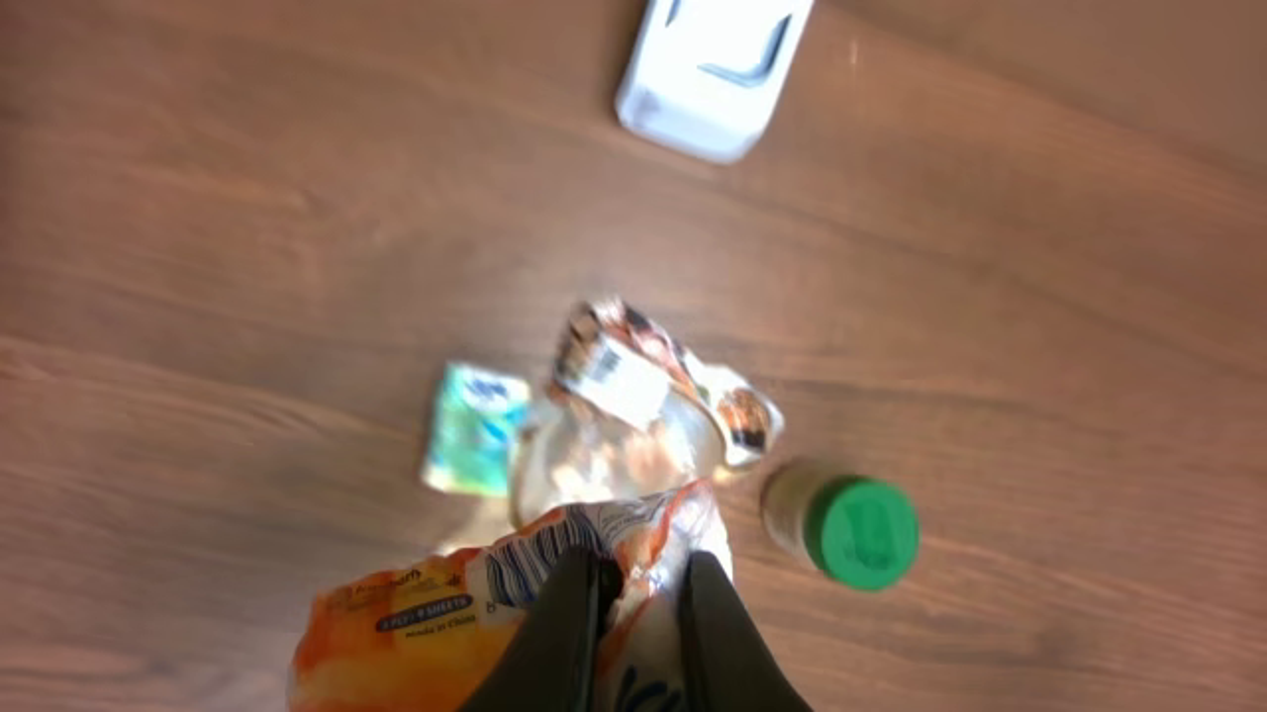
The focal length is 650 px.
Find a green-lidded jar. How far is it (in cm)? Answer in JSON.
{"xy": [838, 515], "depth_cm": 37.6}
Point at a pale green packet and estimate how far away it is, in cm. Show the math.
Location: (482, 402)
Endpoints: (461, 491), (490, 370)
Size in the image = √((490 − 461)² + (491 − 370)²) = 124 px
Real size ≈ 7.3 cm
Distance from the camera = focal length × real size / size in the image = 650 × 7.3 / 124 = 38.3 cm
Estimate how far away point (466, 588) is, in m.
0.10
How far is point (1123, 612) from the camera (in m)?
0.53
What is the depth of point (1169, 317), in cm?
54.9
